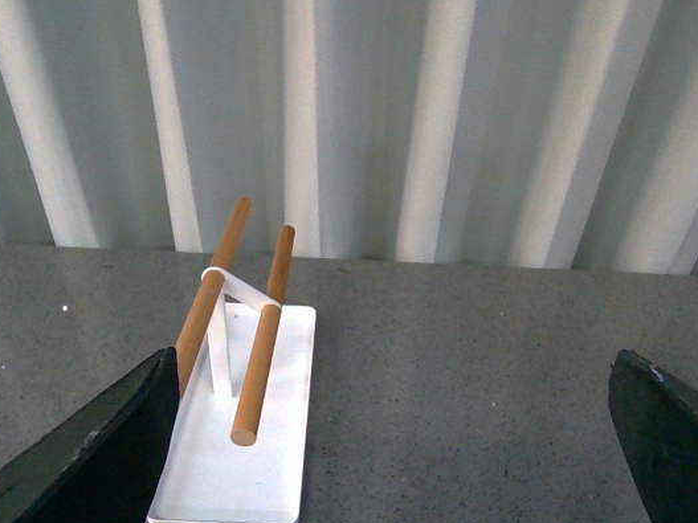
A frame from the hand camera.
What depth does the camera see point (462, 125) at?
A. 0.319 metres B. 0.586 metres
B.
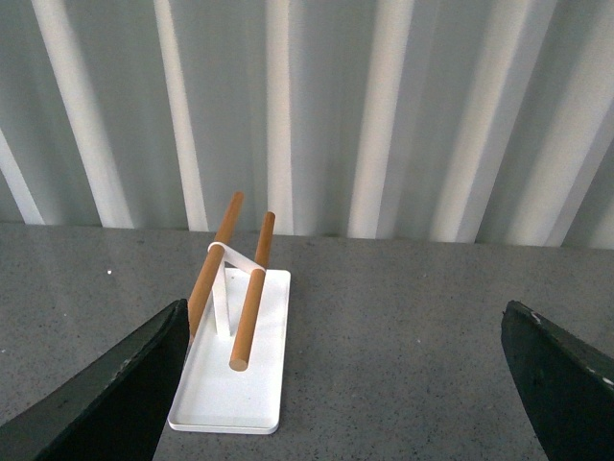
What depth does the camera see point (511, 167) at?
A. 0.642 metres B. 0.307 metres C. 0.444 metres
A.
